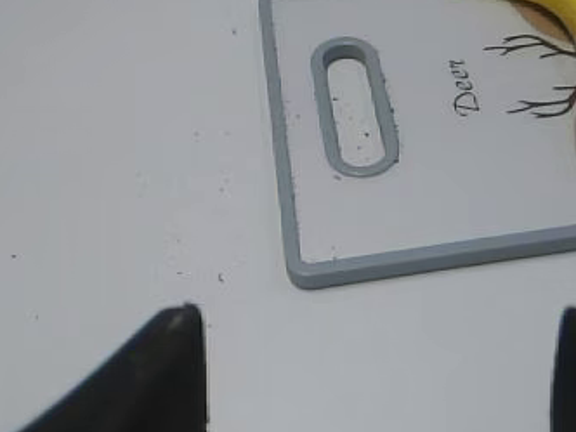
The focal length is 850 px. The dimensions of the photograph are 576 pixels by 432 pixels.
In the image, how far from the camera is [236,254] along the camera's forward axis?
1.426ft

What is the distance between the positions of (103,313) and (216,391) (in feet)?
0.235

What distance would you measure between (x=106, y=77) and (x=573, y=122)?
277 millimetres

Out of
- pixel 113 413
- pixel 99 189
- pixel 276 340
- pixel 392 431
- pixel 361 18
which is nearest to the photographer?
pixel 113 413

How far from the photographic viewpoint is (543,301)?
39.9 centimetres

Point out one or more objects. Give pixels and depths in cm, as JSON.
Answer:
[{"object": "board", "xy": [410, 205], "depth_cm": 43.7}]

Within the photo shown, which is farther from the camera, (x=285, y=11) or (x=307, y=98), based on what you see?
(x=285, y=11)

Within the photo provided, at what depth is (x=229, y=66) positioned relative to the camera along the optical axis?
1.704ft

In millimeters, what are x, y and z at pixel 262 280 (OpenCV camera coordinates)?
(-12, 31, 424)

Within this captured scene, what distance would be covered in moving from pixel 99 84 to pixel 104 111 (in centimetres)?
2.5

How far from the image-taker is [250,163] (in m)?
0.470

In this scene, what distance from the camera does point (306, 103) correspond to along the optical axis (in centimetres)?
49.1

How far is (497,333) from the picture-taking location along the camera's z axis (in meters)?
0.392

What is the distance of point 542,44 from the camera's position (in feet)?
1.632

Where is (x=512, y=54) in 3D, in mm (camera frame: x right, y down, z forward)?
(134, -96, 495)

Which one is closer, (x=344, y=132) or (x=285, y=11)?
(x=344, y=132)

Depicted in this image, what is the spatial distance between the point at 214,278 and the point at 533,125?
19.2cm

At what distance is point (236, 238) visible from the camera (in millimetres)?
441
